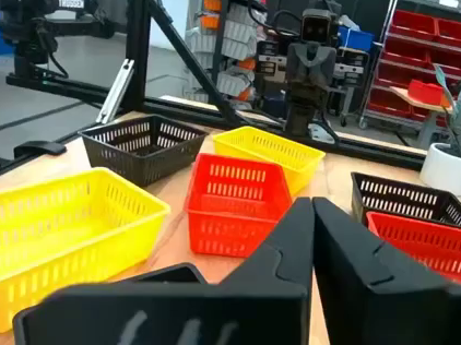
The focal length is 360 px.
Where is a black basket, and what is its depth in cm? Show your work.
Position in the image: (163, 152)
Opposite edges: (91, 163), (204, 137)
Apparent size = √((204 - 91)² + (163 - 137)²) = 116 px
Real size ≈ 15.7 cm
Distance = focal length · real size / apparent size = 360 · 15.7 / 116 = 48.7 cm
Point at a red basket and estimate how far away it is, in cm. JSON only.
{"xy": [238, 199], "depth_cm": 48.0}
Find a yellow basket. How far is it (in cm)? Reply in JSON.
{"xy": [272, 147], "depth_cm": 60.5}
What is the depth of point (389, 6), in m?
4.103
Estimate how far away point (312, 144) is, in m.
0.747
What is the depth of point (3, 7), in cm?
66.2
